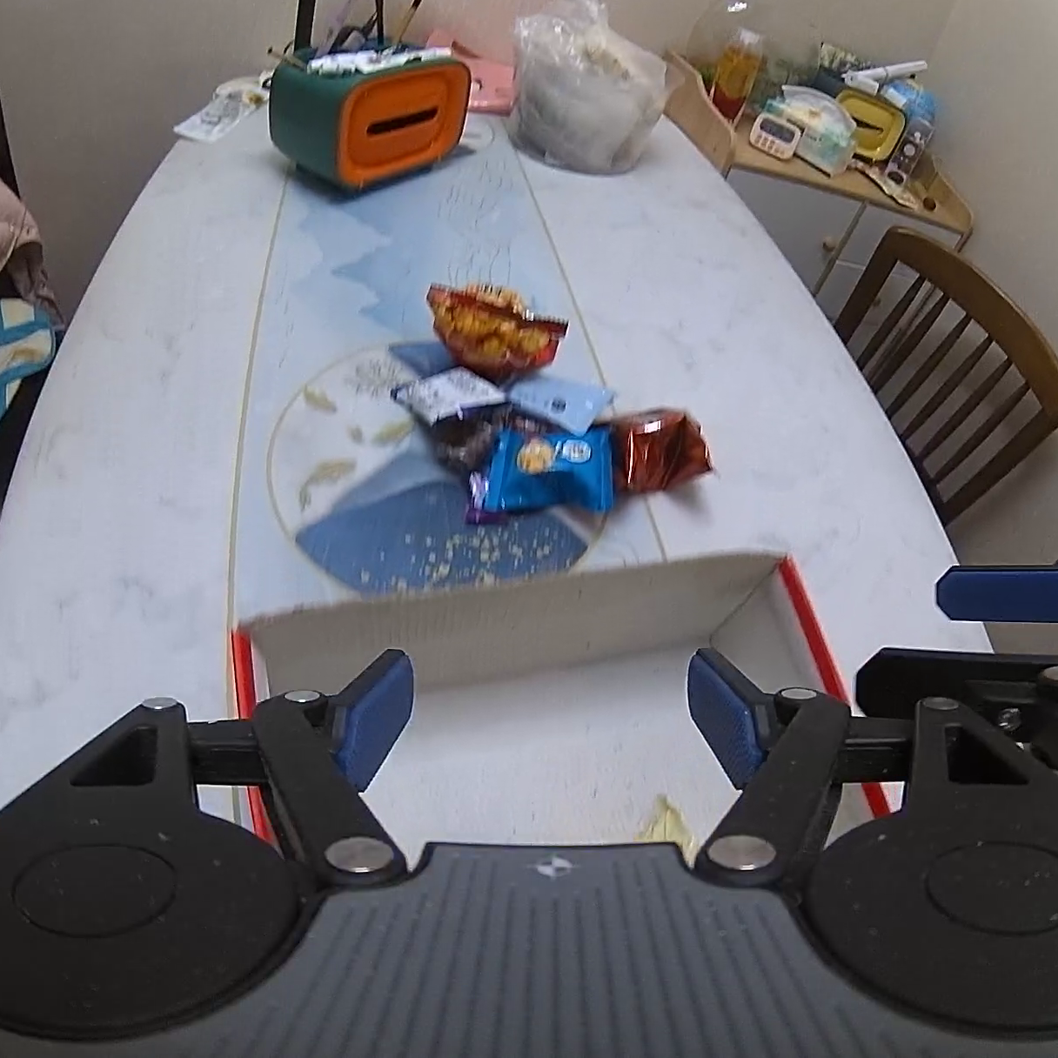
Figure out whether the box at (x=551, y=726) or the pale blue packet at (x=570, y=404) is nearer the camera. The box
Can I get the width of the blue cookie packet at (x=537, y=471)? 2.0 inches
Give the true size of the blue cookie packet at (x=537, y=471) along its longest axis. 3.3 inches
